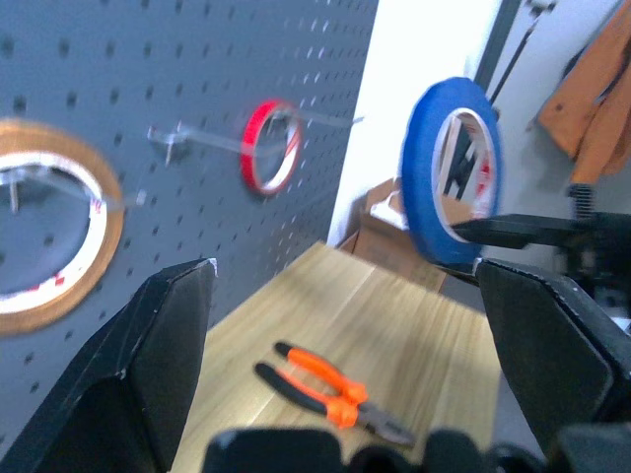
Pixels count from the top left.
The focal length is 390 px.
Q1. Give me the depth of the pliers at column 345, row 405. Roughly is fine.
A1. About 0.34 meters

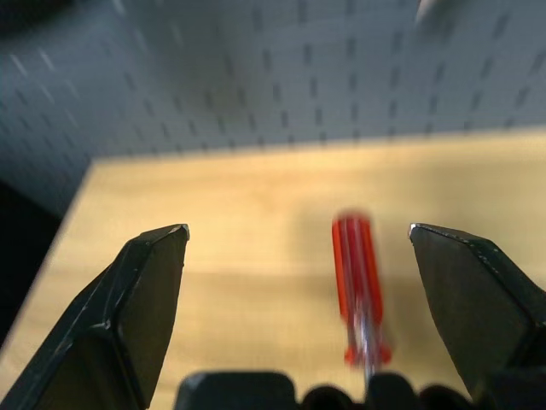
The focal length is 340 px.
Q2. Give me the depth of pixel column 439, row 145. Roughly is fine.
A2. About 0.23 meters

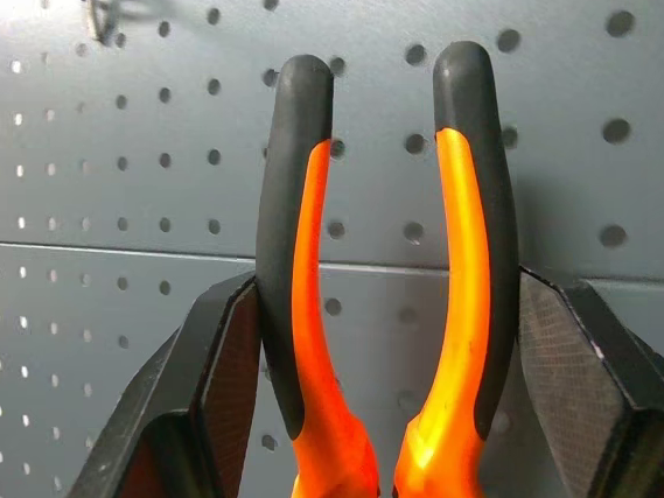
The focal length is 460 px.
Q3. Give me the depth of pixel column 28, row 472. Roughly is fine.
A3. About 0.24 meters

